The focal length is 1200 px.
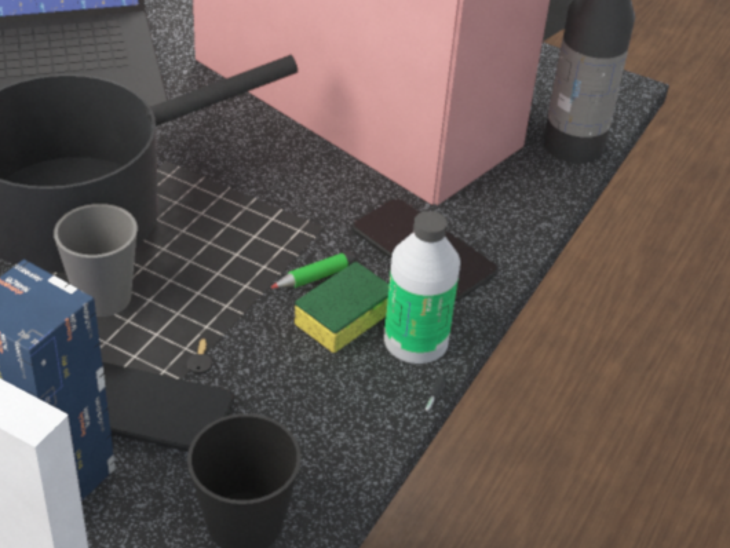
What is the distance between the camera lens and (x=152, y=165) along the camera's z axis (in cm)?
126.0

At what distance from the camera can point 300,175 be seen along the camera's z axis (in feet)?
4.583

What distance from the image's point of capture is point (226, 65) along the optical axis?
4.988ft

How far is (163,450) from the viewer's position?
3.591 ft

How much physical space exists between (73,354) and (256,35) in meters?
0.623

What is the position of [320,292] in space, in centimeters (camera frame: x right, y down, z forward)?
(-4.5, 1.8, 120.9)

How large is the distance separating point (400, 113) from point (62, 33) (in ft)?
1.680

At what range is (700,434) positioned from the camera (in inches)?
83.91

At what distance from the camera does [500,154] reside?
1.429 metres

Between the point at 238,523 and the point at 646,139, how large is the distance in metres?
2.013

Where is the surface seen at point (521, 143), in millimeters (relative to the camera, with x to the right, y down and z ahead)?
(190, -158, 1456)

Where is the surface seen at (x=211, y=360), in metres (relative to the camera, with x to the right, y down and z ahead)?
(-0.149, 0.083, 1.172)

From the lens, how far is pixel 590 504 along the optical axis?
2.007 meters

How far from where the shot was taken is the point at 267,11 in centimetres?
140.9

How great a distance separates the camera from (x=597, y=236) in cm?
250.9
